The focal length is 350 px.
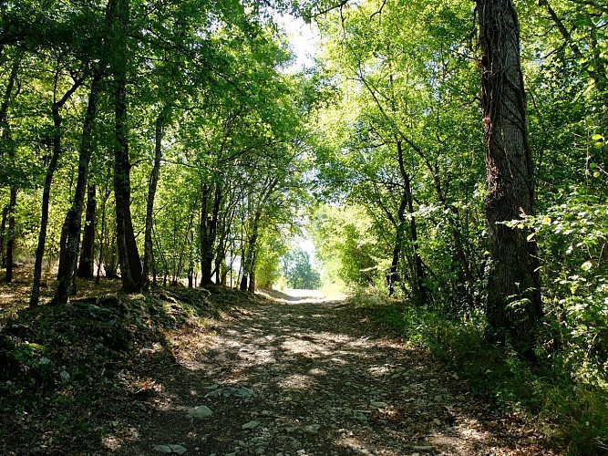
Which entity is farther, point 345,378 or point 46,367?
point 345,378

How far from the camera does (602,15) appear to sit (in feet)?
14.3

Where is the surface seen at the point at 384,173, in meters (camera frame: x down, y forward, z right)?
(-2.05, 13.27, 3.03)

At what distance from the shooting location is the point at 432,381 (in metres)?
5.87

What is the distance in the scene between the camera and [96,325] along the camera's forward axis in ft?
21.4

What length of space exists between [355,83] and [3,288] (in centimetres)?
1548

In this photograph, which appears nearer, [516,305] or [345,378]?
[516,305]

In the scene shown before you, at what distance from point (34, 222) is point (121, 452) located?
17.0 meters

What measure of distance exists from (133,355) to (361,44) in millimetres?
10649

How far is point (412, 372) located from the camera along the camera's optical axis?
21.1 feet

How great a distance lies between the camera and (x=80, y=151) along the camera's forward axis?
25.7 feet

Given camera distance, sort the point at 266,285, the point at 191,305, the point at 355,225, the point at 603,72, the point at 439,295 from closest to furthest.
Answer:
1. the point at 603,72
2. the point at 439,295
3. the point at 191,305
4. the point at 355,225
5. the point at 266,285

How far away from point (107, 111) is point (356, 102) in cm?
774

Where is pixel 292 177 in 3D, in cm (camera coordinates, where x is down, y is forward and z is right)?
(-290, 2020, -68)

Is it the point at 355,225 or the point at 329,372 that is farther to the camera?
the point at 355,225

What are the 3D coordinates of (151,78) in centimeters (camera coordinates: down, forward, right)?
(-312, 736, -318)

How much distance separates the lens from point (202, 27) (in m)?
8.19

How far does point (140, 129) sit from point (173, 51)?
4475 mm

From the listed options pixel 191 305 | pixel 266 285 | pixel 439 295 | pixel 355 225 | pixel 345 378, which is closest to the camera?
pixel 345 378

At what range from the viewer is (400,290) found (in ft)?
51.1

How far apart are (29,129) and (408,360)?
9330 mm

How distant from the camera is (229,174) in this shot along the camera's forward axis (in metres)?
15.9

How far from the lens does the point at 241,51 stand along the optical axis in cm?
1024
